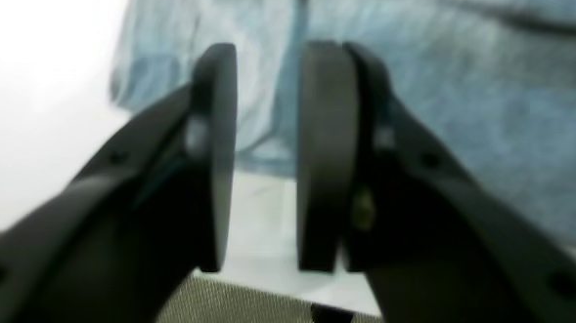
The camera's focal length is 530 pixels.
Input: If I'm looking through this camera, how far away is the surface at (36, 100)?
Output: 17.3 centimetres.
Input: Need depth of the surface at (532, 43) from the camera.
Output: 16.0 centimetres.
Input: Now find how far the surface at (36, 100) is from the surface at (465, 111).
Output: 13.8 centimetres.
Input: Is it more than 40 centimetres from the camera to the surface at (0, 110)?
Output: No.
